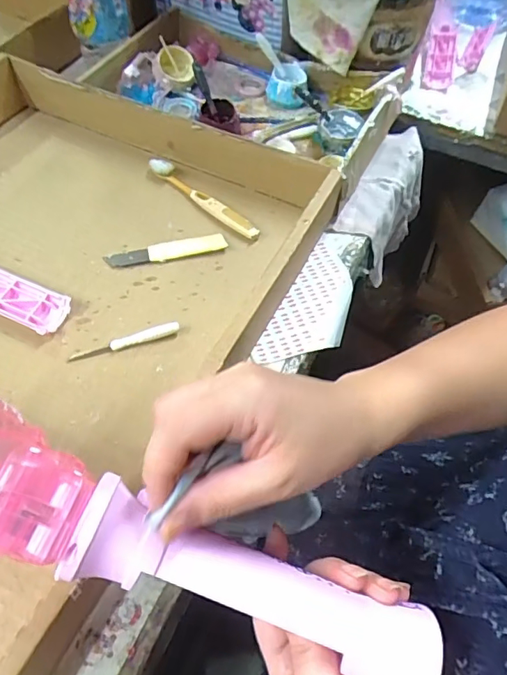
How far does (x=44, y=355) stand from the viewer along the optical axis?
0.38m

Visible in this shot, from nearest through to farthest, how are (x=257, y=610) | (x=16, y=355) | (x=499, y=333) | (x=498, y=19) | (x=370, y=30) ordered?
(x=257, y=610)
(x=499, y=333)
(x=16, y=355)
(x=370, y=30)
(x=498, y=19)

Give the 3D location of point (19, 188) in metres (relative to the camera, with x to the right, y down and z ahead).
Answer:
(-0.220, -0.139, 0.473)

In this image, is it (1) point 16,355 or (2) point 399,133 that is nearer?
(1) point 16,355

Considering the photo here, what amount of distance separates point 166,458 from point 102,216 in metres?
0.31

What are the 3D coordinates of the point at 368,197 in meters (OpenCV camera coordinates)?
(0.115, -0.140, 0.503)

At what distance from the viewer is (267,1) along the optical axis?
20.74 inches

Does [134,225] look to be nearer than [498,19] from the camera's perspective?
Yes

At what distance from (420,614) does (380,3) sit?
52.7cm

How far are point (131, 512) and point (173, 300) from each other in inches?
8.16

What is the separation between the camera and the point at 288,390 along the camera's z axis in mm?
239

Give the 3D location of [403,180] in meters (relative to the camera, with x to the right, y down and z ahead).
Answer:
(0.157, -0.164, 0.527)

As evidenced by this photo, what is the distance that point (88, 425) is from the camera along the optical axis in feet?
1.13

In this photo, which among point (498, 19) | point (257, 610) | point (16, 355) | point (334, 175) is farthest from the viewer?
point (498, 19)

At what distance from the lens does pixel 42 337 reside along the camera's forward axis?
381 millimetres

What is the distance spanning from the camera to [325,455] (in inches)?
9.34

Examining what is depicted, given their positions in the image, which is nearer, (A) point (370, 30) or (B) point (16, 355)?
(B) point (16, 355)

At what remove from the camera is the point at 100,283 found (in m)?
0.41

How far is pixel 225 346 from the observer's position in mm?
332

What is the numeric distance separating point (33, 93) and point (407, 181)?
1.330 feet

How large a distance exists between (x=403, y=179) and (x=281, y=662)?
451 millimetres

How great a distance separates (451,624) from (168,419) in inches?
8.13

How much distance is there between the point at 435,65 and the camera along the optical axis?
0.63 meters
